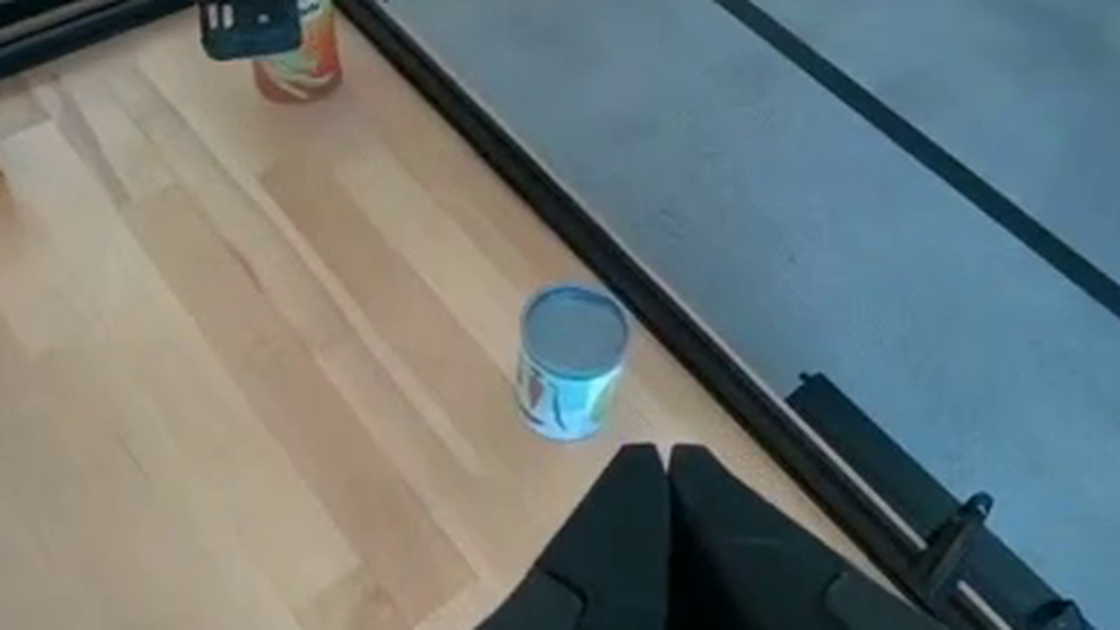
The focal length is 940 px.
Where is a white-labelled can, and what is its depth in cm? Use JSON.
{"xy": [575, 323], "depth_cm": 55.1}
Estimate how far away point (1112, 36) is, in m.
2.296
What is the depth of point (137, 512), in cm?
54.7
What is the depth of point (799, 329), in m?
1.729
